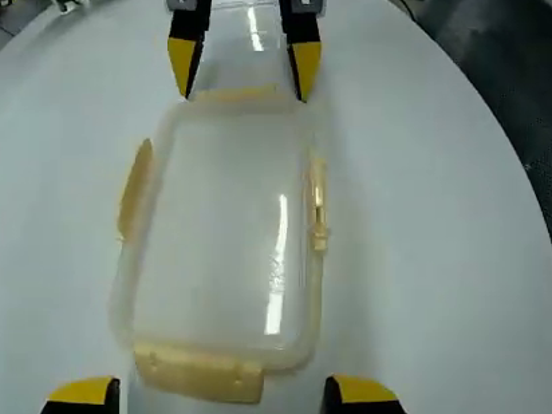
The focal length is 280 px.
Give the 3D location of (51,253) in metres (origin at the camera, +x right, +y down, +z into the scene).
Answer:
(-0.159, 0.028, 0.155)

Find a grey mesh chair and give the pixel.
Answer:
(511, 56)

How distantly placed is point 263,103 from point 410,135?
11.3 centimetres

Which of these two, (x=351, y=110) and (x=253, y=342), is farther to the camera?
(x=351, y=110)

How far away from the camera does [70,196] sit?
0.586 ft

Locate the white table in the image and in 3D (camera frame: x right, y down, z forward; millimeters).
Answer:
[457,271], at (110, 33, 141)

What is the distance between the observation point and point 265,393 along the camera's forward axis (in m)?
0.114

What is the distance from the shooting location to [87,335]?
12.7 centimetres

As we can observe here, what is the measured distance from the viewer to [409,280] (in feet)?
0.460

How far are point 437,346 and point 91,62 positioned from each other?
1.540ft

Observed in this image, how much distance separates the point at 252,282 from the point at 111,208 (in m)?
0.110

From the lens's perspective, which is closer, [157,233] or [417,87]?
[157,233]

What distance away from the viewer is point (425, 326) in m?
0.128

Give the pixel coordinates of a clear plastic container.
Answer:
[216,244]

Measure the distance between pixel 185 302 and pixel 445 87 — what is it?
0.291 m

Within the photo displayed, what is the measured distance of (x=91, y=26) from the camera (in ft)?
1.324

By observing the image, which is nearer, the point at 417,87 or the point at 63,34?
the point at 417,87

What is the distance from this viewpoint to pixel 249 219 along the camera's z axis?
6.32 inches

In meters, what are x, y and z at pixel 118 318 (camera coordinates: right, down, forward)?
(-0.088, 0.061, 0.133)

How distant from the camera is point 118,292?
14.1cm
